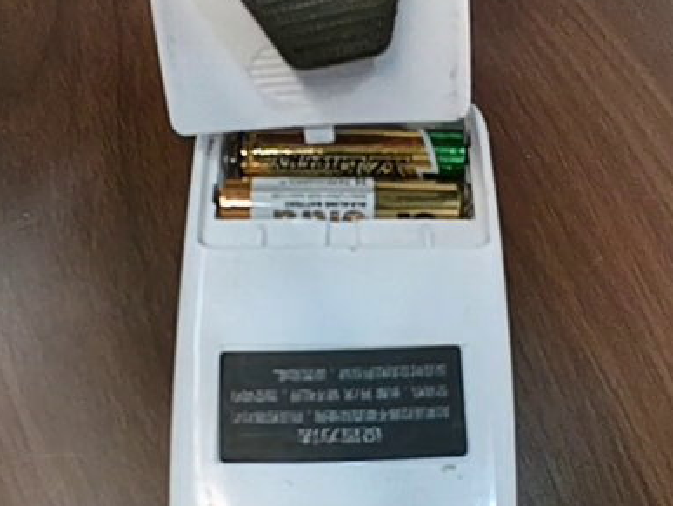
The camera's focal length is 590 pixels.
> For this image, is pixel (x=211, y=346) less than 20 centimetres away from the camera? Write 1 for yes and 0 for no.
1
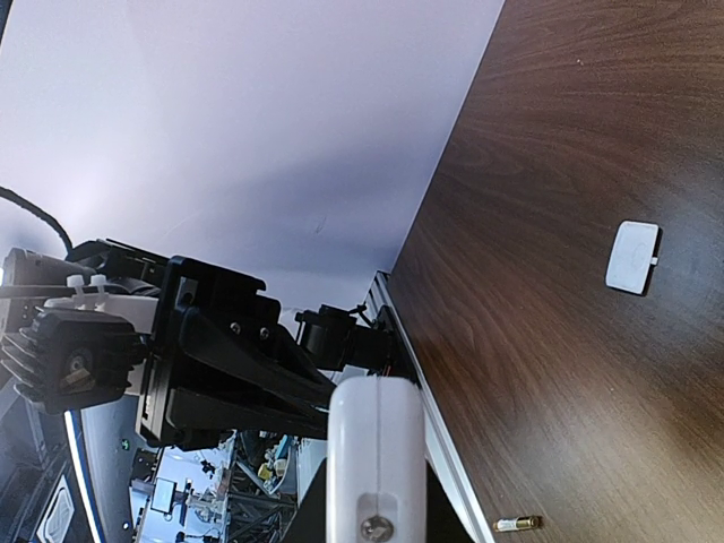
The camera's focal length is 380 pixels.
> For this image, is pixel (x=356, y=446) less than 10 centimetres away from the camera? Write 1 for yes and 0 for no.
1
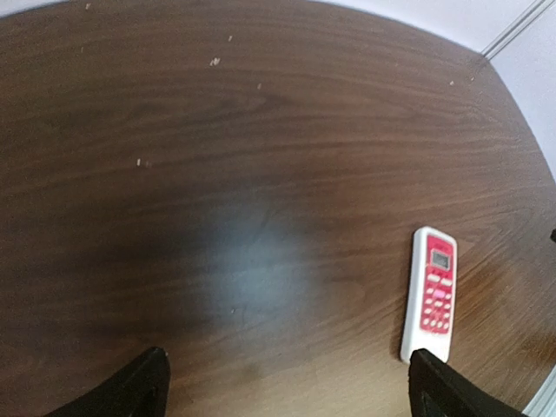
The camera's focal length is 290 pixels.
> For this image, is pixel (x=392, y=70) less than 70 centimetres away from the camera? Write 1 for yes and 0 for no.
1
